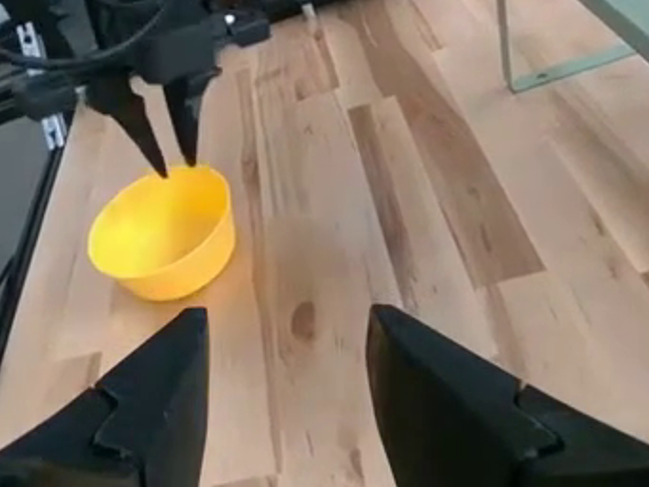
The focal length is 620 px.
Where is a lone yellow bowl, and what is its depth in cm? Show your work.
Location: (164, 234)
Edges: (90, 233), (235, 233)
Size in pixels = 235 - 90 = 145 px
Actual size ~ 11.7 cm
Depth = focal length * actual size / size in pixels = 620 * 11.7 / 145 = 50.0 cm
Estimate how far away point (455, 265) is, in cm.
40.0
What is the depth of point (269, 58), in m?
0.68
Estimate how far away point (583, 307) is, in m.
0.35
